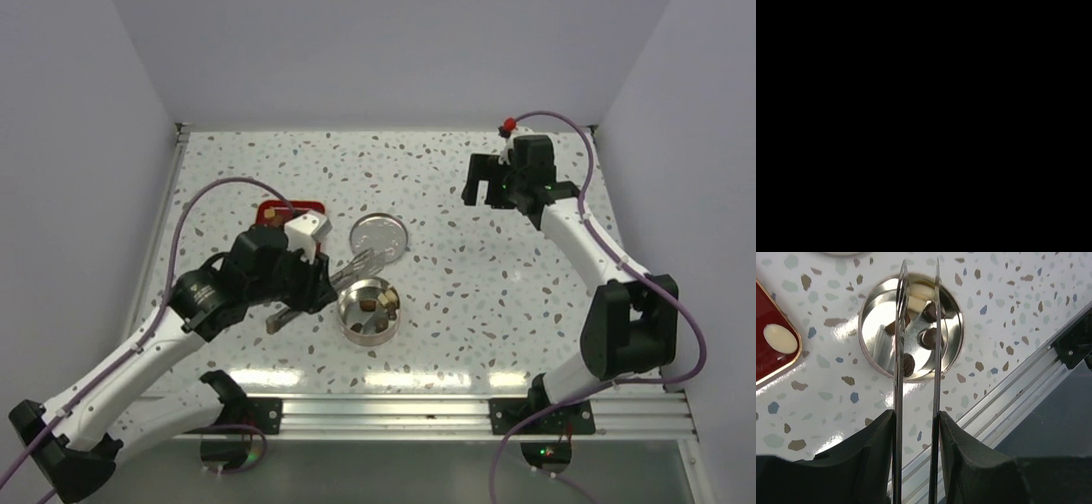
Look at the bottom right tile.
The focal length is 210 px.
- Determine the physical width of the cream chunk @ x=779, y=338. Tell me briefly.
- About 2.8 cm.
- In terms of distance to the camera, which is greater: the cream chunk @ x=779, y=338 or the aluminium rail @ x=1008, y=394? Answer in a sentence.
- The aluminium rail is more distant.
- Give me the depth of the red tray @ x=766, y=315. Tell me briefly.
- Roughly 25.0 cm.
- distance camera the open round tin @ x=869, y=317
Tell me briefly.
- 28.7 cm, roughly.
